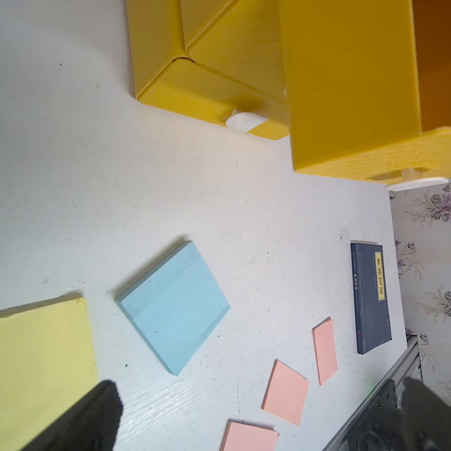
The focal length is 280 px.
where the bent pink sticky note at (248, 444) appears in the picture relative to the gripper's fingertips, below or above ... below
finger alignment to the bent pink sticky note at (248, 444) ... left 0.020 m, down 0.230 m
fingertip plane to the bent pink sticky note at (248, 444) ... 0.109 m
